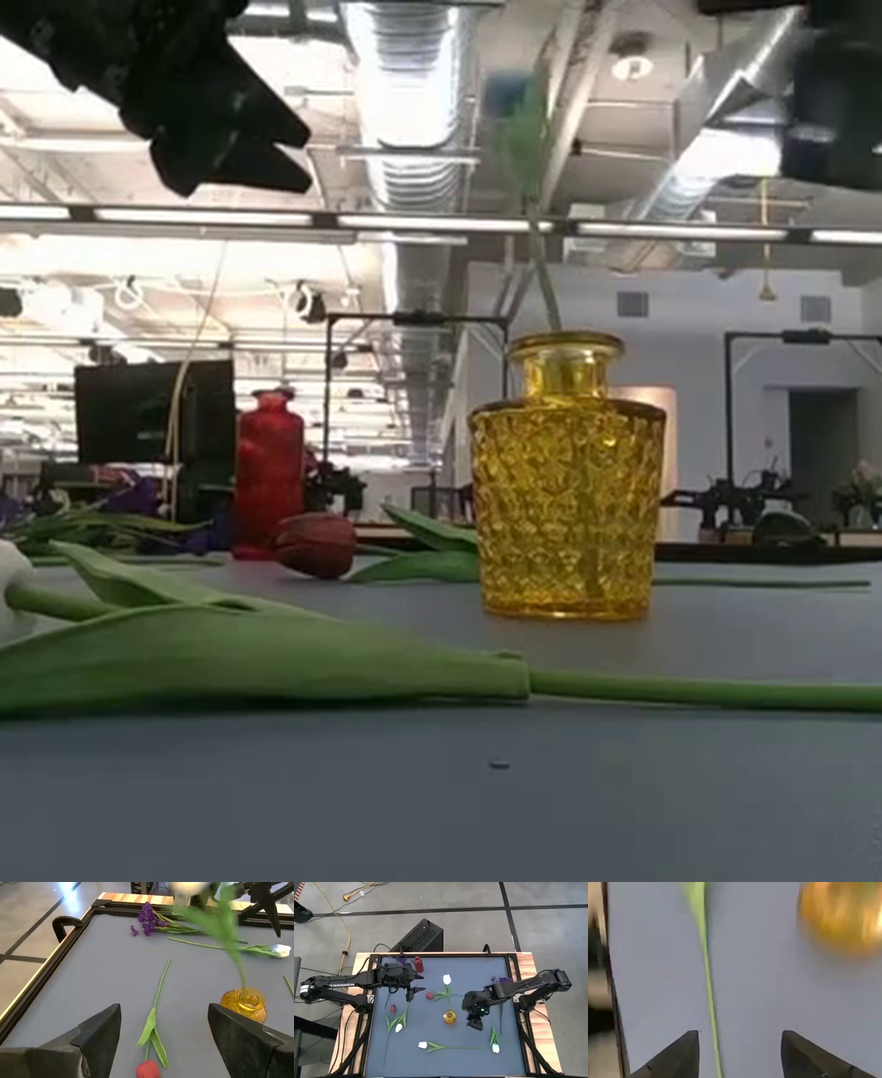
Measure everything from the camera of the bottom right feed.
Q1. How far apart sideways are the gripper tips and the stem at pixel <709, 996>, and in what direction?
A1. 1.9 cm to the left.

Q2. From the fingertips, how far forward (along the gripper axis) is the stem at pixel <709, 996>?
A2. 18.9 cm.

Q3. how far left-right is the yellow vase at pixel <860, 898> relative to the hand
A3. 6.8 cm to the right.

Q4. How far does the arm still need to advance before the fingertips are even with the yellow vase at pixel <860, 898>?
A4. 5.9 cm.

